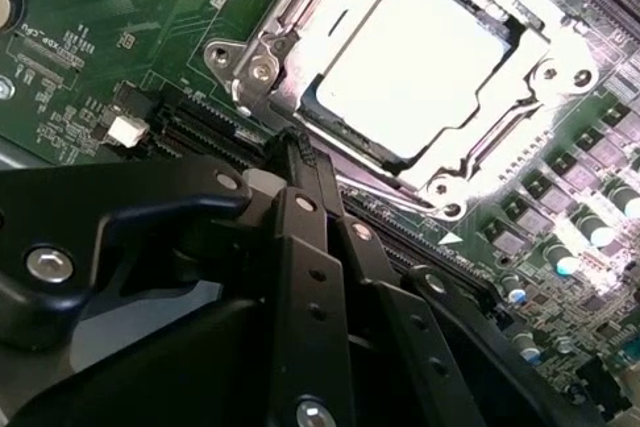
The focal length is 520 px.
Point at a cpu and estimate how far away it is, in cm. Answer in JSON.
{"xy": [422, 61], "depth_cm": 14.9}
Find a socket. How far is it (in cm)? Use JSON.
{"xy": [277, 34], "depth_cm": 14.9}
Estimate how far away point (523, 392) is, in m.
0.096
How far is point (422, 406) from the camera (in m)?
0.076
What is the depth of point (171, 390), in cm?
6.9
